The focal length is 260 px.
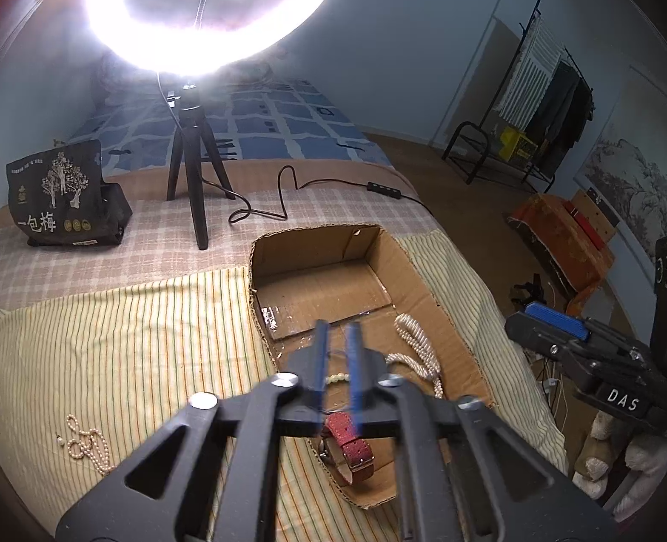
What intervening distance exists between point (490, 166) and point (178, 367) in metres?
2.617

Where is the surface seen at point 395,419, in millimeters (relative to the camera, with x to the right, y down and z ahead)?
(17, 42, 64)

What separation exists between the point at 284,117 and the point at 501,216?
144.6cm

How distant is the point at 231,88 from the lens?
0.766 metres

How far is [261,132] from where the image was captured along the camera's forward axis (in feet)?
1.944

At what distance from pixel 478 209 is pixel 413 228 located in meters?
1.223

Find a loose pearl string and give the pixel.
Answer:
[86, 444]

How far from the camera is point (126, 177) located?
1.133 feet

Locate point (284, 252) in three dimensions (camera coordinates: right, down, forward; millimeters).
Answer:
(-54, -20, 283)

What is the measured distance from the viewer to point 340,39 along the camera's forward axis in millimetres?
1051

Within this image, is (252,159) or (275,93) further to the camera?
(275,93)

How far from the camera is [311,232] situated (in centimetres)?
28.2

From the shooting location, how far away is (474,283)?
0.381 metres

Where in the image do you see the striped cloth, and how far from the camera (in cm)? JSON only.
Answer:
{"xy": [143, 342], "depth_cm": 20.9}

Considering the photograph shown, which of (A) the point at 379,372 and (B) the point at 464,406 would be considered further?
(A) the point at 379,372

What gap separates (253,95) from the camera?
793mm

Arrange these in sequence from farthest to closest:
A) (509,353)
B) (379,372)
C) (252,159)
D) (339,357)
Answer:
(252,159)
(509,353)
(339,357)
(379,372)

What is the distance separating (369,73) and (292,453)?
1780 millimetres

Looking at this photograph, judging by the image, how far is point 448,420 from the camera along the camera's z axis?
6.2 centimetres
